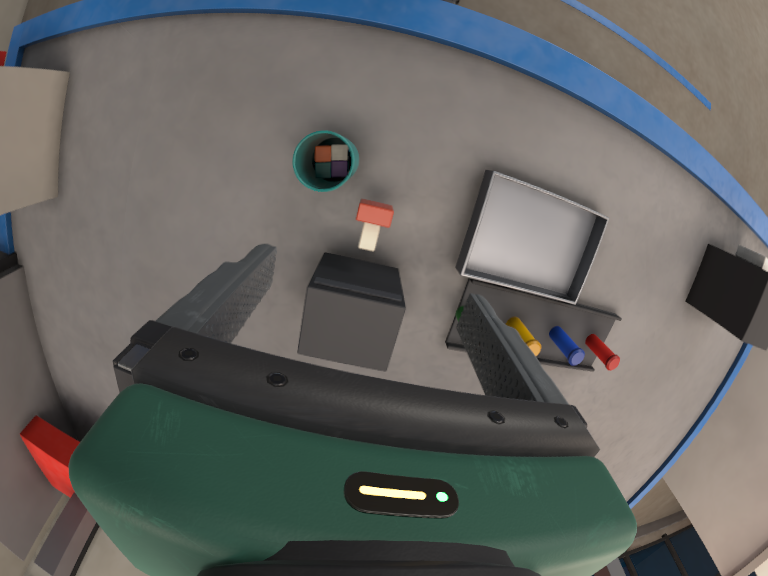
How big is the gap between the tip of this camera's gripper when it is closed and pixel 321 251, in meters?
0.30

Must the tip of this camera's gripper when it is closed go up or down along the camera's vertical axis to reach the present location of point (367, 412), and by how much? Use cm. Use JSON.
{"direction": "down", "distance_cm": 2.4}

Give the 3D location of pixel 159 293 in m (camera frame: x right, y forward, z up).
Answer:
(-0.388, 0.488, -0.009)

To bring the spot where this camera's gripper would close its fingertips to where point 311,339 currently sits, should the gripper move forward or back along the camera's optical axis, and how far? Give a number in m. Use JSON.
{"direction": "forward", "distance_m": 0.190}

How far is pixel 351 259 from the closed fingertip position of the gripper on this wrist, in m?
0.29

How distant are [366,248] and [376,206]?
2.11 inches

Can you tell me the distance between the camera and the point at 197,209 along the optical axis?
0.44 meters

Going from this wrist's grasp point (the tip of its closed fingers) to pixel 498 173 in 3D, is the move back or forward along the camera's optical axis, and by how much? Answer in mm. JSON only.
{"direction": "forward", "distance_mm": 213}

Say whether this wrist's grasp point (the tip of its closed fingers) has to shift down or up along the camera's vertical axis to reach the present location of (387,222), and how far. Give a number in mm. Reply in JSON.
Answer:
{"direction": "up", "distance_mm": 74}

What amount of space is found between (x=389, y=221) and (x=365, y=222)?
0.03m

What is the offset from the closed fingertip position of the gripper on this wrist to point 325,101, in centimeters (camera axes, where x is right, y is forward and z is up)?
(-7.0, 20.4, 24.6)

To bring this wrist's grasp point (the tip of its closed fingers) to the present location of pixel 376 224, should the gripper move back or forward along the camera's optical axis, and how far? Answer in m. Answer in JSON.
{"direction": "forward", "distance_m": 0.186}

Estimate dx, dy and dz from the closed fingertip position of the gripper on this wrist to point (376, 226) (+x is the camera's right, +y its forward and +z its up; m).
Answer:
(-0.001, 0.197, 0.072)

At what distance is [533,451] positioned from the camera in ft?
0.21

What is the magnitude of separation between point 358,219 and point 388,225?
3.4cm

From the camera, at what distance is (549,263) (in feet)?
1.57

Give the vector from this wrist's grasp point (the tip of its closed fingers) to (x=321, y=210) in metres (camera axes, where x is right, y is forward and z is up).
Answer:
(-0.079, 0.261, 0.108)

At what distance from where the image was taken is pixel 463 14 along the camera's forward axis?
0.33m

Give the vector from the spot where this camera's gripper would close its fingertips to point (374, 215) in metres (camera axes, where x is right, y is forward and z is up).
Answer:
(-0.003, 0.182, 0.082)

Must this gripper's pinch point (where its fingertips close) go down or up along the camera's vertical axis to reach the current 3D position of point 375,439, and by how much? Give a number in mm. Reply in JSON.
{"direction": "down", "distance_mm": 28}
